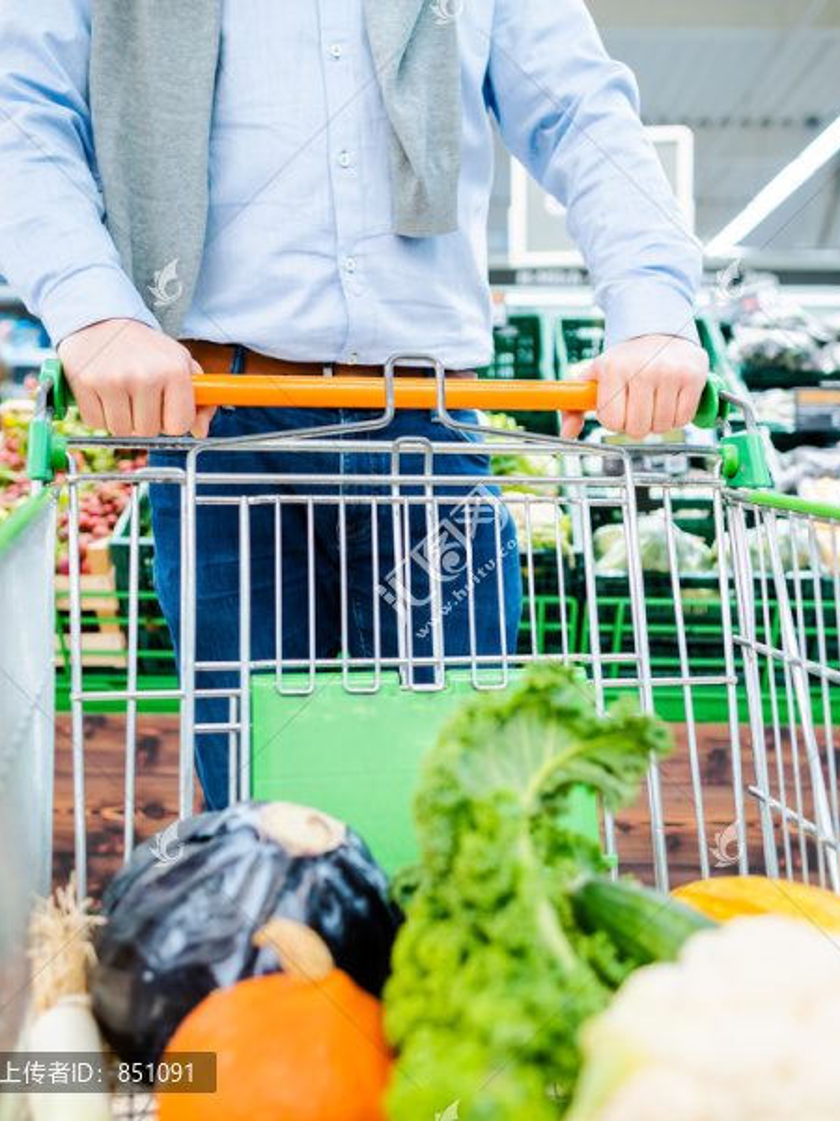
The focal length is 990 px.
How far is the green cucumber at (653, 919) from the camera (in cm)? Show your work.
Opposite edges: (572, 895), (716, 926)
True span ≈ 10.4 cm
Span in pixels = √((716 − 572)² + (926 − 895)²) = 147 px
Depth = focal length × true span ÷ span in pixels = 990 × 10.4 ÷ 147 = 70.0 cm
